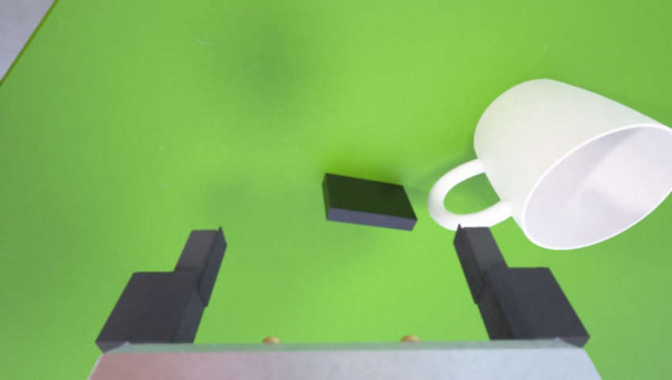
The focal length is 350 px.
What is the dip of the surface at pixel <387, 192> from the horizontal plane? Approximately 90°.
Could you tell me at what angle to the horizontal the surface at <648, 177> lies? Approximately 89°.
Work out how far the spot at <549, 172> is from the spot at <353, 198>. Approximately 14 centimetres.
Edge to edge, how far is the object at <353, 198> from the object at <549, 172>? Approximately 1 centimetre.
